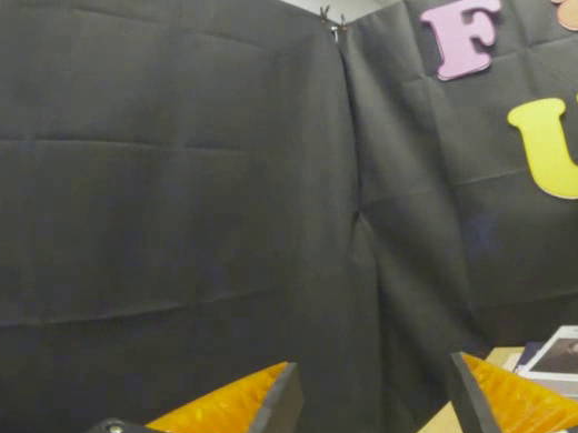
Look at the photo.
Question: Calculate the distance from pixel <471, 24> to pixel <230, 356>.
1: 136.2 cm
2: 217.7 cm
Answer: 1

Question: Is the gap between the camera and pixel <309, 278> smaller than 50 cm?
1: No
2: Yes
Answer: 1

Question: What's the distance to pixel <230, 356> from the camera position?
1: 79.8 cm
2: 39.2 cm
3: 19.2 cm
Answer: 1

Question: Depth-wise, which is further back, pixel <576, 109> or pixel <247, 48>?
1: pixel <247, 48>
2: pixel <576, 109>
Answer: 1

